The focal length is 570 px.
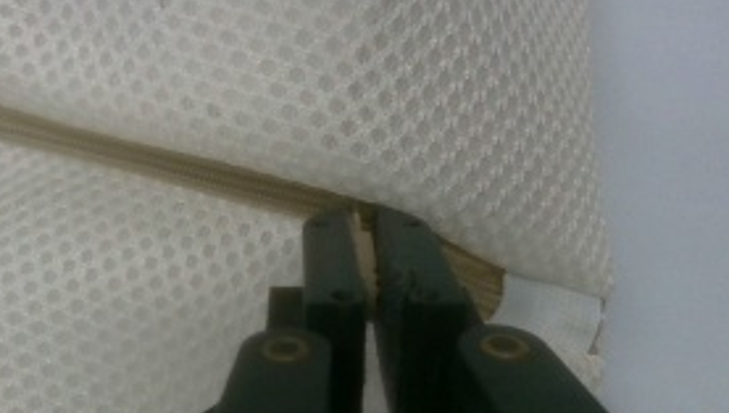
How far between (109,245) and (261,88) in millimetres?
41

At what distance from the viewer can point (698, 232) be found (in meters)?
0.15

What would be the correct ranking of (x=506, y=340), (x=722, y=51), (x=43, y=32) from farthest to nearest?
(x=722, y=51) → (x=43, y=32) → (x=506, y=340)

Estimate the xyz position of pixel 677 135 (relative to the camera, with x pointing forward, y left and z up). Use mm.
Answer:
(149, -77, 17)

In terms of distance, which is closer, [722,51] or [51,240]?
[51,240]

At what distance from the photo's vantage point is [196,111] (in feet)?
0.30

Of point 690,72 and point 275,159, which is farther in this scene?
point 690,72

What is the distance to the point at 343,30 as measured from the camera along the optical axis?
0.09m

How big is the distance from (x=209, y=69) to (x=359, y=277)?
4.2 cm

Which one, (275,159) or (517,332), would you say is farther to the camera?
(275,159)

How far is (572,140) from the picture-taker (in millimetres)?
111

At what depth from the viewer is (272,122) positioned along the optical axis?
93mm

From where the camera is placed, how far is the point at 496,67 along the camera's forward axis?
4.05 inches

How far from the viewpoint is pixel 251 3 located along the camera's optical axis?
0.09 m

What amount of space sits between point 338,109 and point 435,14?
23 mm

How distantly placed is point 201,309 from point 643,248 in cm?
10.9

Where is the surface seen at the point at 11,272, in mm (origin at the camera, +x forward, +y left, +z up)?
(100, 65, -12)

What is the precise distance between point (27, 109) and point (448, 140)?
3.03 inches

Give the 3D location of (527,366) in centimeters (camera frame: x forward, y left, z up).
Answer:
(6.6, -1.8, -1.8)

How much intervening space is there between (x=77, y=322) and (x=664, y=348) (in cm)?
13.3

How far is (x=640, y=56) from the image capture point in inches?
5.97

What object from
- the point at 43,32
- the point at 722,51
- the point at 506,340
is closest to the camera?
the point at 506,340

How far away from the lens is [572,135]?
0.364 feet
